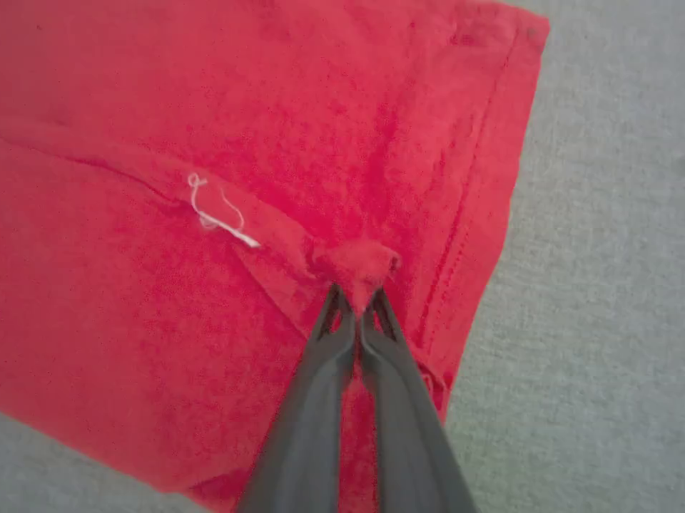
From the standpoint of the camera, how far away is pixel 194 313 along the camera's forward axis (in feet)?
0.408

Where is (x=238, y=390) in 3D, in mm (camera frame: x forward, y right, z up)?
(118, -34, -45)

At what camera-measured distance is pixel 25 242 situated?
13.0cm

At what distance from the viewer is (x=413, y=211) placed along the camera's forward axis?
0.418 ft

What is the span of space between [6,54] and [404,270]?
0.201 m

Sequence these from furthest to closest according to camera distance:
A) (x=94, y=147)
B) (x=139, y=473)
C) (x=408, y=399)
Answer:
(x=94, y=147) > (x=139, y=473) > (x=408, y=399)

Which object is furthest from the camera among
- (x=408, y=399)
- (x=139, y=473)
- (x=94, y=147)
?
(x=94, y=147)

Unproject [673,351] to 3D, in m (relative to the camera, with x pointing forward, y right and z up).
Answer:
(0.119, 0.116, -0.033)

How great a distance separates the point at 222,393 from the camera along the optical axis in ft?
0.386

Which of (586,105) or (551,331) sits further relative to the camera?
(586,105)

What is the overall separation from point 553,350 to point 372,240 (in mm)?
72

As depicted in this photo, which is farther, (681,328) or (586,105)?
(586,105)

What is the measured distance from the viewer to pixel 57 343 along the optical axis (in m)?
0.121

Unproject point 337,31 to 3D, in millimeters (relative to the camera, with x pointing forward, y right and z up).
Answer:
(157, -2, 101)

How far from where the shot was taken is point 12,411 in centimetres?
11.7

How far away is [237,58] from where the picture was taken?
15.4 cm

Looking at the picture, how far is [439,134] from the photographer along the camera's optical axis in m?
0.138

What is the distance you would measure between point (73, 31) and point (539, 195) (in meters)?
0.216

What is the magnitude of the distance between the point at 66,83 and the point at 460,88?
16.8cm

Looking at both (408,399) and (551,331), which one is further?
(551,331)

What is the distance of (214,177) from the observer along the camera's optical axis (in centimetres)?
12.3

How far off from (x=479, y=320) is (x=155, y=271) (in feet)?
0.380
